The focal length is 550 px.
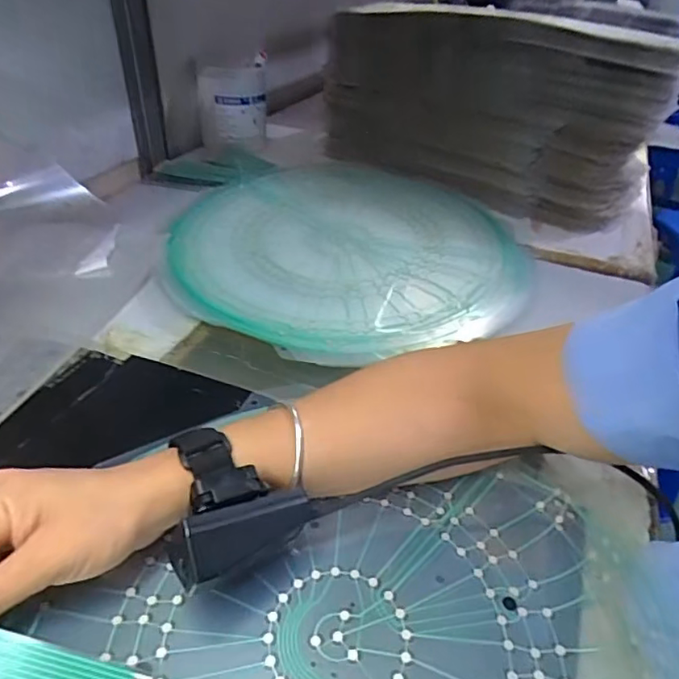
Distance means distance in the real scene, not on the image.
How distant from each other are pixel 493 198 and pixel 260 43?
67.0 centimetres

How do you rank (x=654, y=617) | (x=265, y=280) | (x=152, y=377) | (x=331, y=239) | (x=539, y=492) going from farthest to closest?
(x=331, y=239) > (x=265, y=280) > (x=152, y=377) > (x=539, y=492) > (x=654, y=617)

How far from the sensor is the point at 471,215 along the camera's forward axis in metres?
0.648

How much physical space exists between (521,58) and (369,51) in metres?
0.185

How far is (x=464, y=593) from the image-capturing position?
11.86 inches

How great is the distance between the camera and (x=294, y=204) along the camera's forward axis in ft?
2.163

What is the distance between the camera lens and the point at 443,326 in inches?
18.84

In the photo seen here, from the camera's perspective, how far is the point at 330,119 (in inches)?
33.37

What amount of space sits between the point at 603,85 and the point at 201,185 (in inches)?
19.05

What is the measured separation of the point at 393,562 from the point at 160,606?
0.128 metres

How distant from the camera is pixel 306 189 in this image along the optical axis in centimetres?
68.0

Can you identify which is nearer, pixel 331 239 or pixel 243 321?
pixel 243 321

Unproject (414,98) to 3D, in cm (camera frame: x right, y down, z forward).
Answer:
(9.4, -30.1, 68.9)

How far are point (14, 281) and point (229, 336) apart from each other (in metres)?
0.227

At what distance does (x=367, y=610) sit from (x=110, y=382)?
26.5 cm

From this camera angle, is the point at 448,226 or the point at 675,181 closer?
the point at 448,226

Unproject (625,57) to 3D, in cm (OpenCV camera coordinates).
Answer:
(29.3, -28.9, 56.4)

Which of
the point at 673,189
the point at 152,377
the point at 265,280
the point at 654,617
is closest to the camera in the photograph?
the point at 654,617

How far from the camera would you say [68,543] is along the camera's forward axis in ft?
0.858

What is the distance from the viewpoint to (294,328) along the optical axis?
46.9 centimetres

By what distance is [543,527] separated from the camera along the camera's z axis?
333 millimetres

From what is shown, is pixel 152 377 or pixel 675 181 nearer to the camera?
pixel 152 377

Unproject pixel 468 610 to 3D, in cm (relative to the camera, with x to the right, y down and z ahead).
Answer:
(6.9, 14.5, 29.4)
